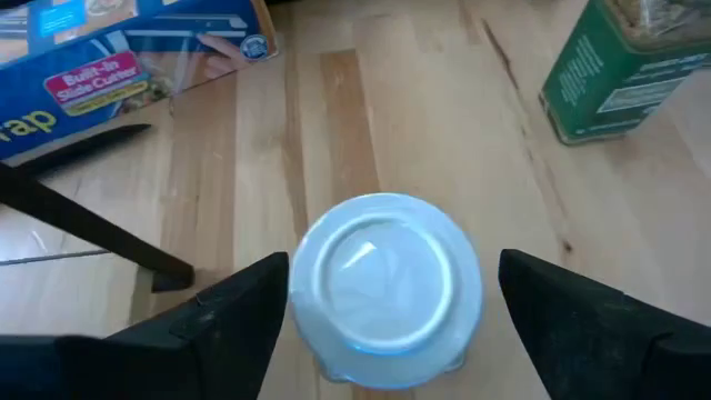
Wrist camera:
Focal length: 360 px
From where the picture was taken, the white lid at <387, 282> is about 83 millimeters away.
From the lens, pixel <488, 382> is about 165 millimeters away.
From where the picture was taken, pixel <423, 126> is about 227 millimeters away.
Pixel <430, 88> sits 239 millimeters from the camera.
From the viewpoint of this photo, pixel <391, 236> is 87 millimeters away.
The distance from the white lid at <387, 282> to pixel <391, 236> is 11 millimeters.
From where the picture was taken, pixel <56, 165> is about 235 millimeters away.
